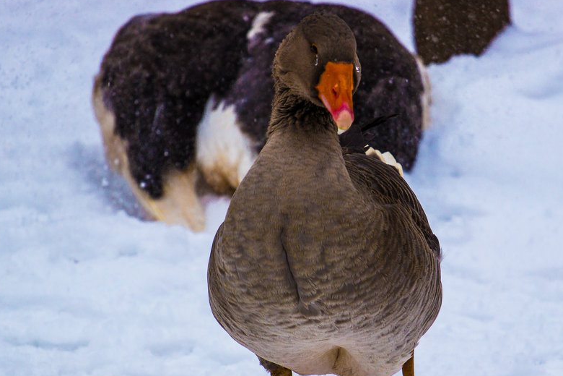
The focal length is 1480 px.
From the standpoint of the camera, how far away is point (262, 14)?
38.2 ft

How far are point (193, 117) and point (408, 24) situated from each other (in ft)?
18.7

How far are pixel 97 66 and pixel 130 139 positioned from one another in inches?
163

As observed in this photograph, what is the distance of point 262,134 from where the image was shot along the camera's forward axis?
10151 mm

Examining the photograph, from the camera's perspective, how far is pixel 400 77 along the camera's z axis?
1093 cm

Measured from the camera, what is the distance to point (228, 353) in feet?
24.3

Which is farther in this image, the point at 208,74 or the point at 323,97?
the point at 208,74

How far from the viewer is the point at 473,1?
13629 millimetres

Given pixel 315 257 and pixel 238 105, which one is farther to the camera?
pixel 238 105

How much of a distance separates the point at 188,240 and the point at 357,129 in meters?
3.64

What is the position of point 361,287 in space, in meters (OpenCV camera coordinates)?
(0.24, 0.30, 4.38)

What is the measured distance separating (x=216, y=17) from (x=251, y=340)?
7206mm

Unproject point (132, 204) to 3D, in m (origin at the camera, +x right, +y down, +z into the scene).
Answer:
(-1.19, 0.14, 11.85)

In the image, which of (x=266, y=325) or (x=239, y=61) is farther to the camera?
(x=239, y=61)

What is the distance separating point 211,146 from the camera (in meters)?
10.8

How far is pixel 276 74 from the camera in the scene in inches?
188

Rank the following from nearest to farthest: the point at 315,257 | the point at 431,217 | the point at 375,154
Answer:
the point at 315,257, the point at 375,154, the point at 431,217

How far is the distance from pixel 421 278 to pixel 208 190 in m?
6.14

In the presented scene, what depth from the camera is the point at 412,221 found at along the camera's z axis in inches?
208

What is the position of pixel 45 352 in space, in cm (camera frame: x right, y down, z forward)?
(-116, 81, 728)

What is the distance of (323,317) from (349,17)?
723 cm

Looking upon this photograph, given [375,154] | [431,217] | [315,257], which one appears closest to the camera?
[315,257]

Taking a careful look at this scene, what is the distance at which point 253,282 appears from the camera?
4381 millimetres
